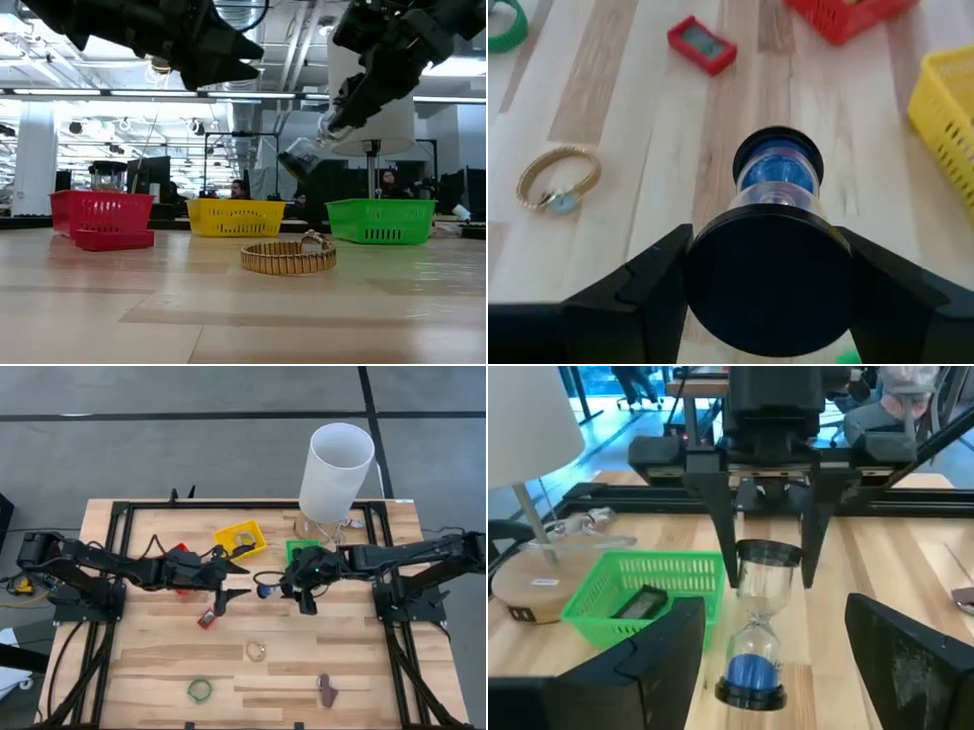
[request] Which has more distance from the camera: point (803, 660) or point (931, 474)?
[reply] Point (931, 474).
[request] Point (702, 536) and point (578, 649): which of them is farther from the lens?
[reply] Point (702, 536).
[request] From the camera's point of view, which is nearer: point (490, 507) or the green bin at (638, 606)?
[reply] The green bin at (638, 606).
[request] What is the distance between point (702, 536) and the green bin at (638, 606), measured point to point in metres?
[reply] 0.174 meters.
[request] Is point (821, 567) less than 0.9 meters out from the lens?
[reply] Yes.
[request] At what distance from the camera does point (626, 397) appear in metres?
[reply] 3.858 meters.
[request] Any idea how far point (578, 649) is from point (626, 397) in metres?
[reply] 4.093 meters.
